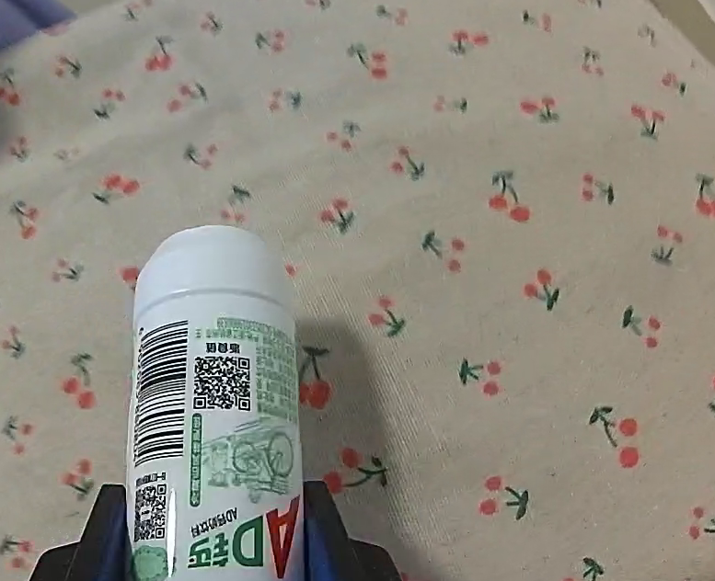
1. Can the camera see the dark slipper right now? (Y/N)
N
